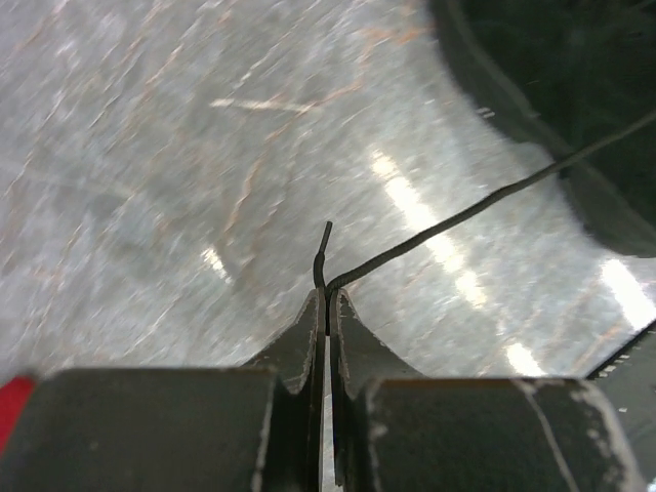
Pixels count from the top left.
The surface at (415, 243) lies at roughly 28.2cm from the camera.
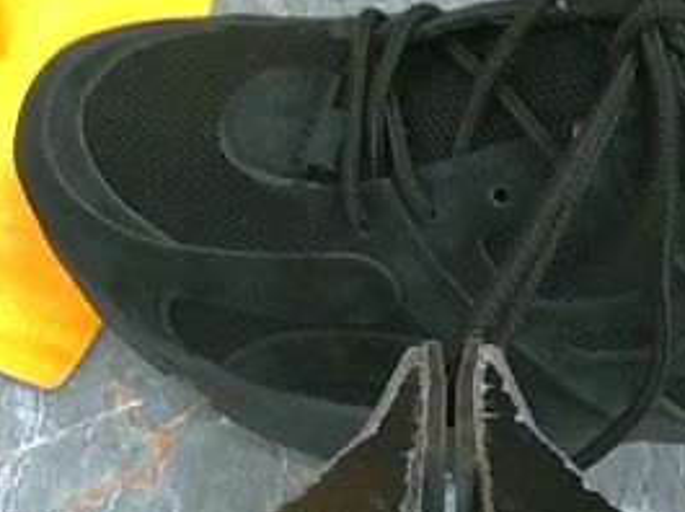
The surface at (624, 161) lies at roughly 18.1cm from the camera.
